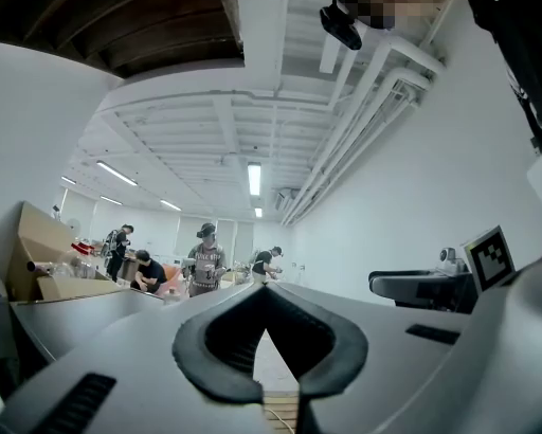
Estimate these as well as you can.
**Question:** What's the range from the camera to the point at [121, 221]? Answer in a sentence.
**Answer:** The camera is 3.89 m from the point at [121, 221].

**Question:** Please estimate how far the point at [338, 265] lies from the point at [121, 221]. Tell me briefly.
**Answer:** approx 5.93 m

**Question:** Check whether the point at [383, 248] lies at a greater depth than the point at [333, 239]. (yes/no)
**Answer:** no

